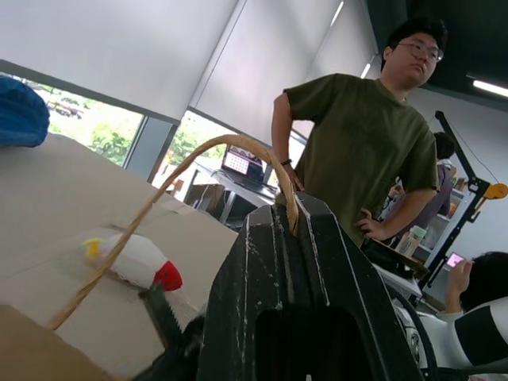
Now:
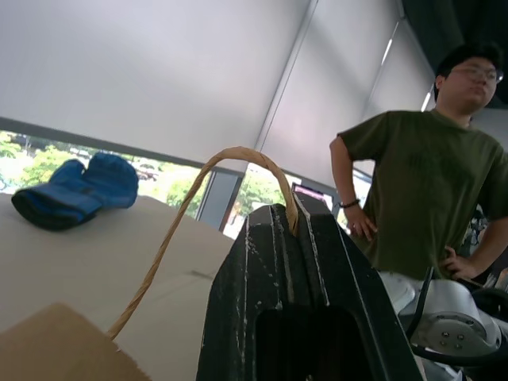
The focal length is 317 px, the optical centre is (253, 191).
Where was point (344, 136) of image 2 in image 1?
[289, 93]
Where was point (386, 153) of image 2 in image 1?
[327, 116]
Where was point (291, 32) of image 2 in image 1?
out of view
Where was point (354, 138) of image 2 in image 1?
[299, 97]
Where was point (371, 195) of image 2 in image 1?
[304, 156]
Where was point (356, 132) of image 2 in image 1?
[302, 90]
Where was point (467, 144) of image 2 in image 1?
[399, 118]
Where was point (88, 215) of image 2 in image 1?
out of view
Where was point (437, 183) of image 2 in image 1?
[367, 152]
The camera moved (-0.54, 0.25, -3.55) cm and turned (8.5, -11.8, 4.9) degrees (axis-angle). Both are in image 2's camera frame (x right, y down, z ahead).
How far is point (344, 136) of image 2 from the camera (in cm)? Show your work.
Same point in image 1: (289, 93)
Lens distortion: small
With the camera's turn undone = (289, 93) rotated by (-8.5, 11.8, -4.9) degrees = (348, 134)
Disparity in x = 348 - 344 = 4 px, too small to triangulate
Depth ≈ 119.2 cm
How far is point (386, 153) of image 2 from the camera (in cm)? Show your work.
Same point in image 1: (327, 116)
Lens distortion: small
With the camera's turn undone = (327, 116) rotated by (-8.5, 11.8, -4.9) degrees = (392, 152)
Disparity in x = 392 - 386 = 6 px, too small to triangulate
Depth ≈ 113.1 cm
